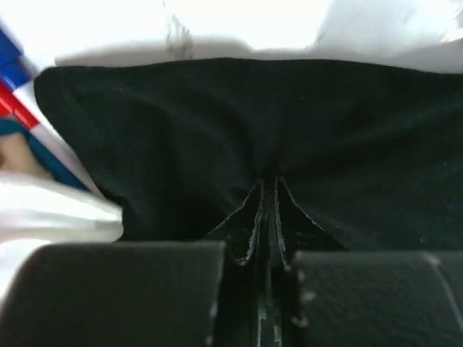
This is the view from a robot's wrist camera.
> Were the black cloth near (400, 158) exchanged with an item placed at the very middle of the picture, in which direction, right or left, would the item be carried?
right
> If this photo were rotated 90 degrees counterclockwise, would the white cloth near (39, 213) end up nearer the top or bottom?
bottom
